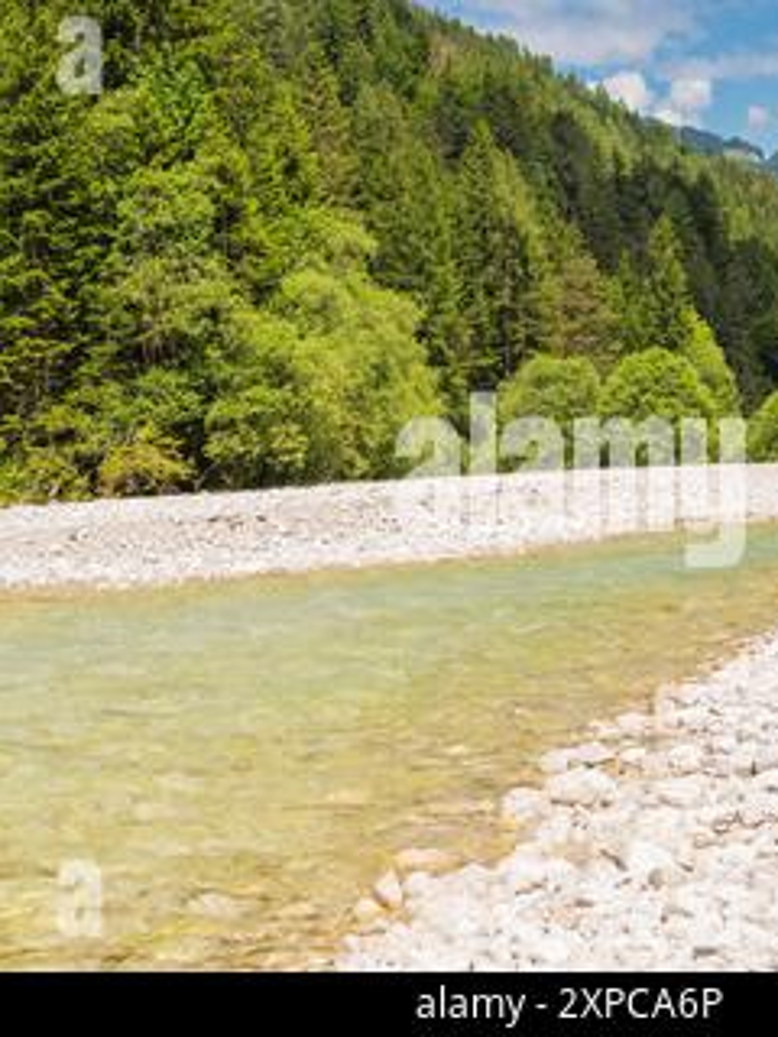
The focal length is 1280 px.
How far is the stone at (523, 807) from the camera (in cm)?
1048.8
